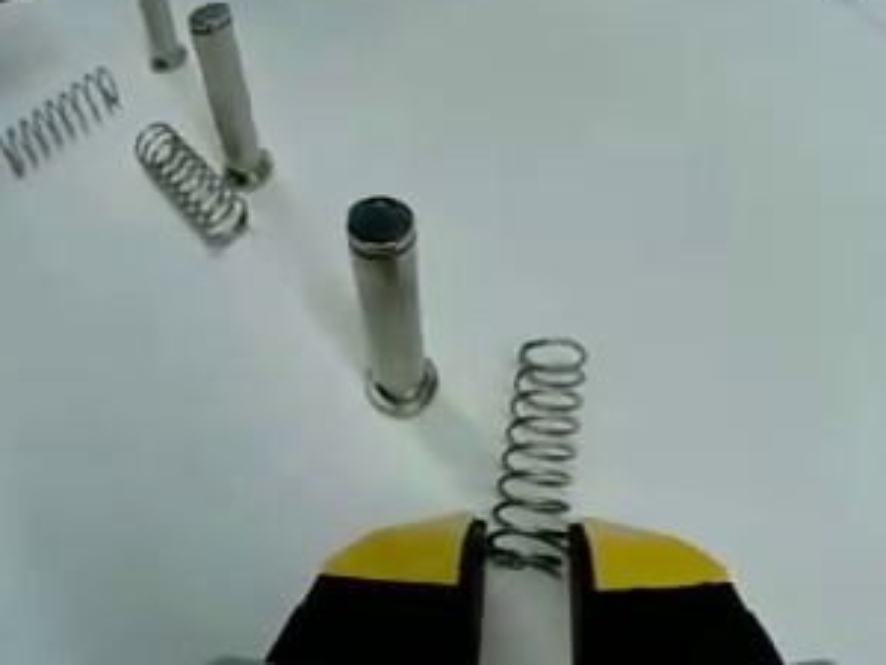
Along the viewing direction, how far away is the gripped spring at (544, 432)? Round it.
approximately 14 cm
